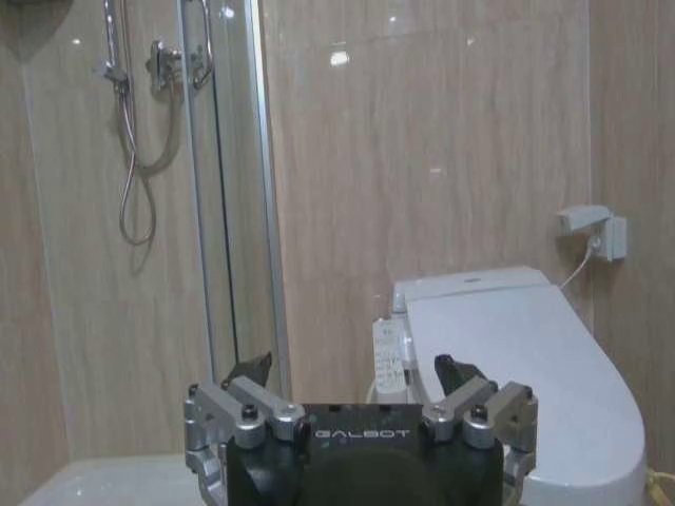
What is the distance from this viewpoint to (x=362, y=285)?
3.792 ft

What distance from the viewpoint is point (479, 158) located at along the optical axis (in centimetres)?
113.1

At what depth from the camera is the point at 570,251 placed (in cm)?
110.0

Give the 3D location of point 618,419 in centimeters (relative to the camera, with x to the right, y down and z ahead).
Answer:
(44.0, 19.3, 52.7)

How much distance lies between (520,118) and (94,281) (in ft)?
5.103

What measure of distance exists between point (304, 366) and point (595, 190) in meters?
1.078

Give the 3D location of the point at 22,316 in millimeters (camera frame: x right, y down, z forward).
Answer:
(-1074, 157, 1156)

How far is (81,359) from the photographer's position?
4.081 feet

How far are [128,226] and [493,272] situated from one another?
4.062 feet

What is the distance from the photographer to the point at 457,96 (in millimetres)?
1135

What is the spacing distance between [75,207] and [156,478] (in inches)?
30.95

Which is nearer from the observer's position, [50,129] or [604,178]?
[604,178]

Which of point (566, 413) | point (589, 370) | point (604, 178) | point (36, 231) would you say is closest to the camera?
point (566, 413)

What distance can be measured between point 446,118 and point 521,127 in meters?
0.244

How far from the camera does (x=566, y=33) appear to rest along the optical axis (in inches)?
43.36

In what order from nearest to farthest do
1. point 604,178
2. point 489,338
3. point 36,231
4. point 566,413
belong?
point 566,413 → point 489,338 → point 604,178 → point 36,231

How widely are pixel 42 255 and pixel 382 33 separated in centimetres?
135.3

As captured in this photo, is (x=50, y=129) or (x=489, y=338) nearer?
(x=489, y=338)

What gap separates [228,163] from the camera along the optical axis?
829 millimetres

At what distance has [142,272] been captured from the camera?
4.050ft

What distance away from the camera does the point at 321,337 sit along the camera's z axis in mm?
1159

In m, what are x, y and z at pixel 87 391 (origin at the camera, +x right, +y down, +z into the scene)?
(-0.920, 0.374, 1.238)
